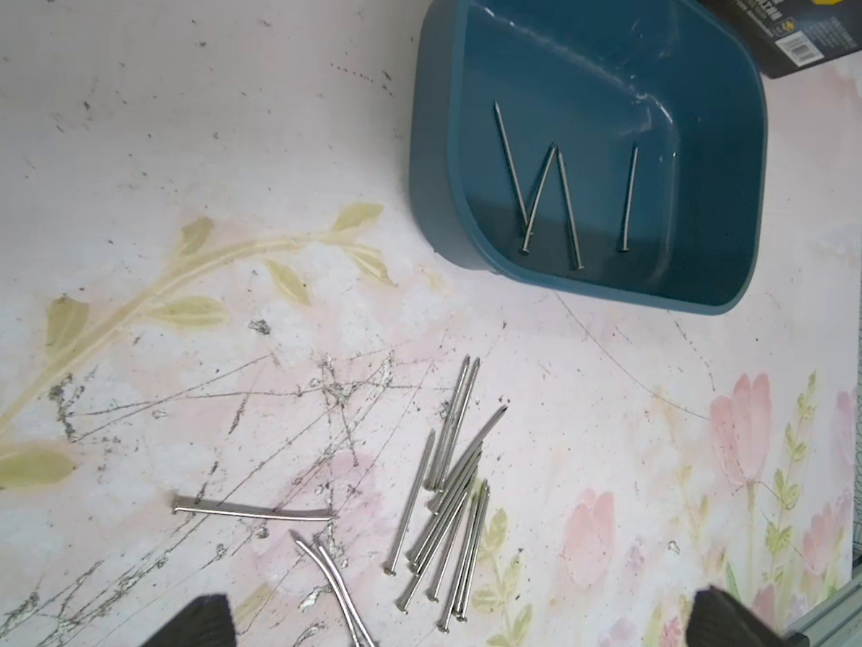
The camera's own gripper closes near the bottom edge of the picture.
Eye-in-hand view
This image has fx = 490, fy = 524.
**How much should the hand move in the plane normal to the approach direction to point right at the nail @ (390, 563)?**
Move the gripper 3.8 centimetres left and 13.2 centimetres down.

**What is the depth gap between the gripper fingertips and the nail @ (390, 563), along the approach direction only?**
Still 12.6 centimetres.

